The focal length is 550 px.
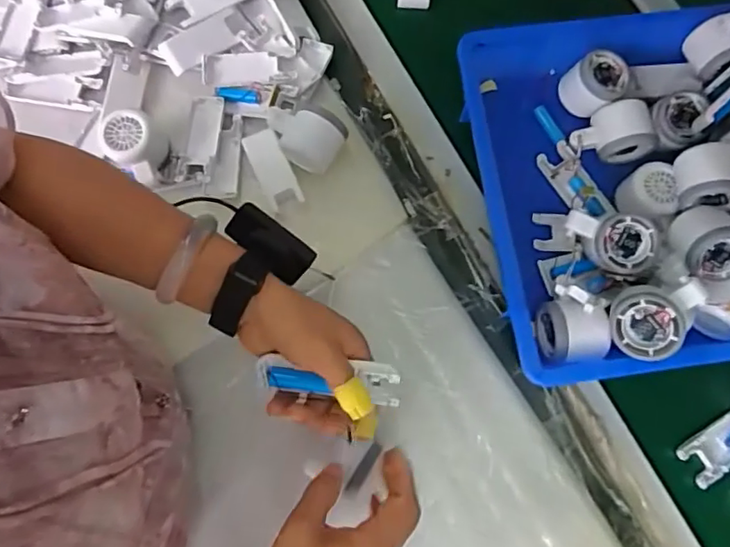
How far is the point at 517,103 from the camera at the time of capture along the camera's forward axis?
61.4 centimetres

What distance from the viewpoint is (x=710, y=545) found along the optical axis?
1.729 feet

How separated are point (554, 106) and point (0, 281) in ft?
1.807

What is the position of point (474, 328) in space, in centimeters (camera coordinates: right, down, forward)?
(11.3, 5.6, 56.7)

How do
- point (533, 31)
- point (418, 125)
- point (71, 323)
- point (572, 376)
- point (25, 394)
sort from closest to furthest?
point (25, 394), point (71, 323), point (572, 376), point (533, 31), point (418, 125)

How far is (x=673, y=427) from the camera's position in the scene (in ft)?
1.853

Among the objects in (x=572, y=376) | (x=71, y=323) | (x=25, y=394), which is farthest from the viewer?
(x=572, y=376)

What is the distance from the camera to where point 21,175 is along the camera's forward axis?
1.207 feet

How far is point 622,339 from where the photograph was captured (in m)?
0.480

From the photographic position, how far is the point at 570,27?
57.2 cm

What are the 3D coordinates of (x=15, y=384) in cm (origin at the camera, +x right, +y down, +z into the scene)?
(-16.7, 5.3, 26.4)

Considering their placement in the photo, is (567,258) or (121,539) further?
(567,258)

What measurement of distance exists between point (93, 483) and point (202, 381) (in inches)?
12.29

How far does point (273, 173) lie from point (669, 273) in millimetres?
409

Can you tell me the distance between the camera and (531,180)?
59.3 cm

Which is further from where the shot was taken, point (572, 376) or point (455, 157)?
point (455, 157)

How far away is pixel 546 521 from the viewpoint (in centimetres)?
52.4

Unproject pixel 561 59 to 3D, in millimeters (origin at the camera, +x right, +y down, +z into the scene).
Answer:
(223, -243, 607)

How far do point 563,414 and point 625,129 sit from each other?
1.001ft

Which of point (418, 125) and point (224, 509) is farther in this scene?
point (418, 125)

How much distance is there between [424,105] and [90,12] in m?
0.388

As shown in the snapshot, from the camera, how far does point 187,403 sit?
1.901 feet

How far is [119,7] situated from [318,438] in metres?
0.516
